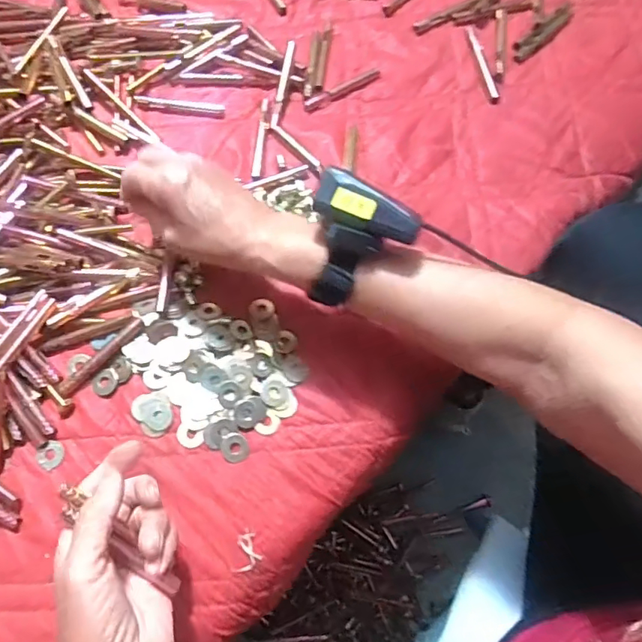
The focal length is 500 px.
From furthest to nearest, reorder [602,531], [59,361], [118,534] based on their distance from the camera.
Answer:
[602,531]
[59,361]
[118,534]

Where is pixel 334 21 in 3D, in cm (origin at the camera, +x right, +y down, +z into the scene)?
(1.2, -32.3, 53.4)

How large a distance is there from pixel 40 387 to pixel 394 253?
295 millimetres

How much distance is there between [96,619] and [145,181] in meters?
0.272

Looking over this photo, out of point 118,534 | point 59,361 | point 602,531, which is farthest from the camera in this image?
point 602,531

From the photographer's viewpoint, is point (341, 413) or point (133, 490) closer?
point (133, 490)

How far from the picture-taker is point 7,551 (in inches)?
13.68

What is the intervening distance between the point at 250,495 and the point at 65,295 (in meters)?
0.223

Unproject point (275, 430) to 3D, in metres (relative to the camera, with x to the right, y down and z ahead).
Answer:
(-0.038, 0.087, 0.396)

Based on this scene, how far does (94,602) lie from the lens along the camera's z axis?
251 mm

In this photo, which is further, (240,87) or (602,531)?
(240,87)

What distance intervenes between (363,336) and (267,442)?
0.117m

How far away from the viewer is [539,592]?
0.493 meters

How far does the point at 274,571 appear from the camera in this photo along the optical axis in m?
0.373

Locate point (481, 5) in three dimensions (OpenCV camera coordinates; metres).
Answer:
(0.162, -0.326, 0.529)

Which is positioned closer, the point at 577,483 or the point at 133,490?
the point at 133,490

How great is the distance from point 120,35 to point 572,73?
466 mm

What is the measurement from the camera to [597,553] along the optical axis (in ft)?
1.470

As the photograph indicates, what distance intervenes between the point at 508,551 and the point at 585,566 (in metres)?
0.065

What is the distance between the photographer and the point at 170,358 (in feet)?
1.317

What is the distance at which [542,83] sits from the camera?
1.719ft

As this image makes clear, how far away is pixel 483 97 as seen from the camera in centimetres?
51.3

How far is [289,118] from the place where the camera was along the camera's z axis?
486mm
